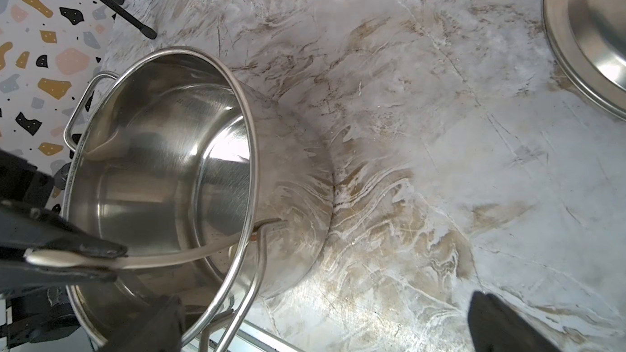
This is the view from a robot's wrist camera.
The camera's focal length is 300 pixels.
**Question:** Robot, is the steel pot at (196, 162) under 28 centimeters from your finger tips? (Y/N)
**Answer:** N

